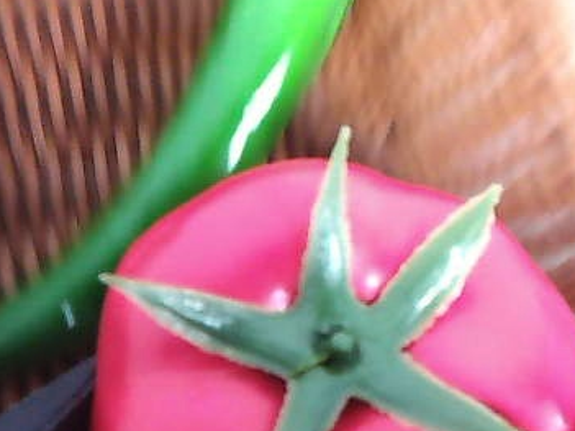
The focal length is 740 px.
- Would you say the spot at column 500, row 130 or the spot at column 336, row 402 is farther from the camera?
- Between the spot at column 500, row 130 and the spot at column 336, row 402, the more distant from the lens is the spot at column 500, row 130.
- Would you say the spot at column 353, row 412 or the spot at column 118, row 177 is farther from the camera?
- Between the spot at column 353, row 412 and the spot at column 118, row 177, the more distant from the lens is the spot at column 118, row 177.
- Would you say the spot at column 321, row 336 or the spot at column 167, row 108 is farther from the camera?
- Between the spot at column 321, row 336 and the spot at column 167, row 108, the more distant from the lens is the spot at column 167, row 108.
